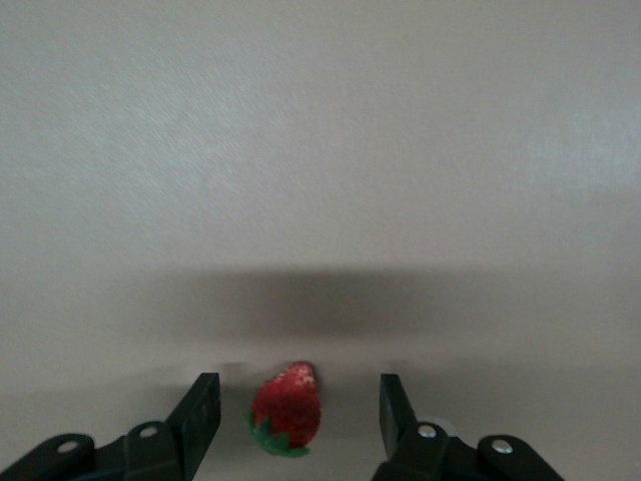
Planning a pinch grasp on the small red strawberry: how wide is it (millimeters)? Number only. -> 29
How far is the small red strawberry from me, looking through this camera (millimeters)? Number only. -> 156
